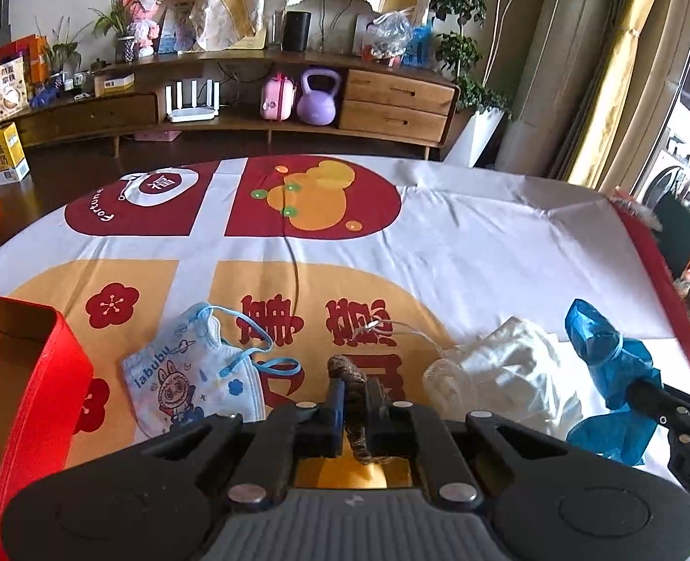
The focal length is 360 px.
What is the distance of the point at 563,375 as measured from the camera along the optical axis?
25.3 cm

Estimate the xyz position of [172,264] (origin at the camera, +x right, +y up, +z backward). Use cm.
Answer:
(-16.8, 1.7, -32.4)

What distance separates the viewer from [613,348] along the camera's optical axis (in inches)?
6.43

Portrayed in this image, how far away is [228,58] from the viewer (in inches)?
50.83

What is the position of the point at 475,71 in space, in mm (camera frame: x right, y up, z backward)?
(645, 1060, -1504)

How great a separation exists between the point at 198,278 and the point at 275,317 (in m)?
0.09

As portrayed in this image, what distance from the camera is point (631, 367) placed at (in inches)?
6.21

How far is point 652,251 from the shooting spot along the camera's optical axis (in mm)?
432

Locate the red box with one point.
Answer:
(44, 375)

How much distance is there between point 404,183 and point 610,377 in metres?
0.40

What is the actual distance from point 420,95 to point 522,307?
1405 mm

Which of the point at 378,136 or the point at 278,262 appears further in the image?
the point at 378,136

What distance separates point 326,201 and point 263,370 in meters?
0.25

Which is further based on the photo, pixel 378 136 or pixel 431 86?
pixel 378 136

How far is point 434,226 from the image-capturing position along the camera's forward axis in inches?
17.19

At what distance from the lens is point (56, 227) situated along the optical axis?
13.35 inches

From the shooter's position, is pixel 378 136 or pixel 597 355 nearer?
pixel 597 355

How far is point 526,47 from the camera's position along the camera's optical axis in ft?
4.61
